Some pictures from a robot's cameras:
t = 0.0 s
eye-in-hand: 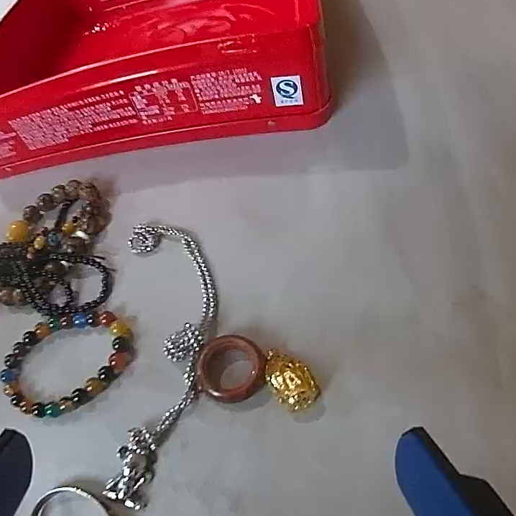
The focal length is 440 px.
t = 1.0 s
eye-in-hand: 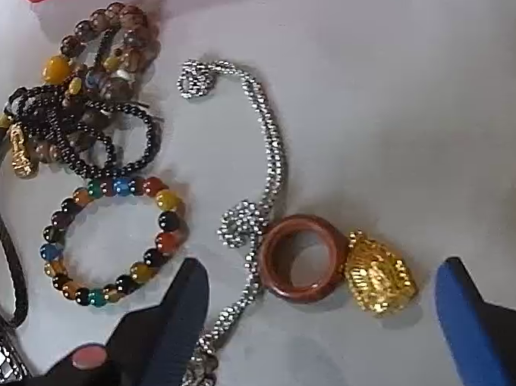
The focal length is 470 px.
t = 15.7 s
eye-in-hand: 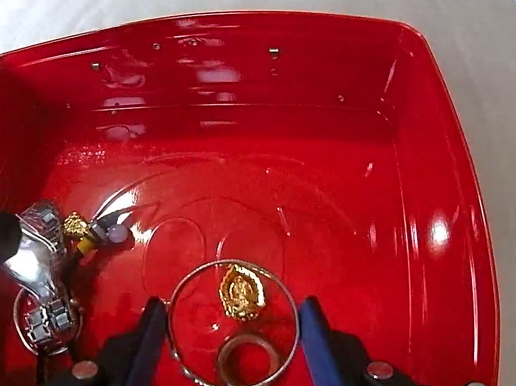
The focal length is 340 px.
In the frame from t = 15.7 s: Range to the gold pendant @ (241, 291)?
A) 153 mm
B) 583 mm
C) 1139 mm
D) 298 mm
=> A
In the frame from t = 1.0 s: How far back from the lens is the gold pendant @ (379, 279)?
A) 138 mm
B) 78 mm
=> A
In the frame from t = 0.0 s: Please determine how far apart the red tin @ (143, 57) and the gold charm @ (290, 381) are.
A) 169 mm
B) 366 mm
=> A
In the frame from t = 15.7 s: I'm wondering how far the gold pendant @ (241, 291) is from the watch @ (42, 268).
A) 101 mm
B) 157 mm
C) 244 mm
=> A
